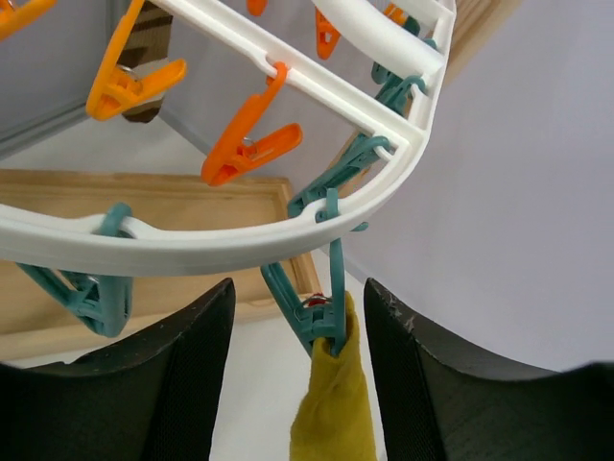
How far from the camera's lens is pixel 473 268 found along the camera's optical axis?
23.53 inches

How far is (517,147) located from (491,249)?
0.17 meters

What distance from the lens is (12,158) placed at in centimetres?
54.4

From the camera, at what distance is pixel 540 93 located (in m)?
0.41

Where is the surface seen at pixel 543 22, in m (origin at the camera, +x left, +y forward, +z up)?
(-0.237, 0.372, 0.212)

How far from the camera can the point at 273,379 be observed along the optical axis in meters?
0.54

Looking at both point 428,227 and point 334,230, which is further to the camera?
point 428,227

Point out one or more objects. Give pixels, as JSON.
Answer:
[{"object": "yellow sock", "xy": [334, 418]}, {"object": "hanger", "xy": [240, 245]}, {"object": "teal clip", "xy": [321, 307]}]

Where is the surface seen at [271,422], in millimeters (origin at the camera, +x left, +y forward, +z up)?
(49, 513, -259)

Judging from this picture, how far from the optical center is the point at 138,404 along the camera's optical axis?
62 mm

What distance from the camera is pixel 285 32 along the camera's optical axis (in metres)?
0.52

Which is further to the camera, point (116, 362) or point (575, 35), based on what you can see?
point (575, 35)

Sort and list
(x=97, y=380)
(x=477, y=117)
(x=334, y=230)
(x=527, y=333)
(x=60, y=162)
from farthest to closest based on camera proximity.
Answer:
(x=527, y=333)
(x=60, y=162)
(x=477, y=117)
(x=334, y=230)
(x=97, y=380)

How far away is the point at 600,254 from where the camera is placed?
486 millimetres

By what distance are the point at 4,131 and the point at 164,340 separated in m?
0.69

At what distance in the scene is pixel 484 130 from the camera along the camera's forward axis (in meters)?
0.46

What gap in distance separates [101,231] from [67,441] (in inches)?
2.14

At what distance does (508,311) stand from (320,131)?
42.4 centimetres
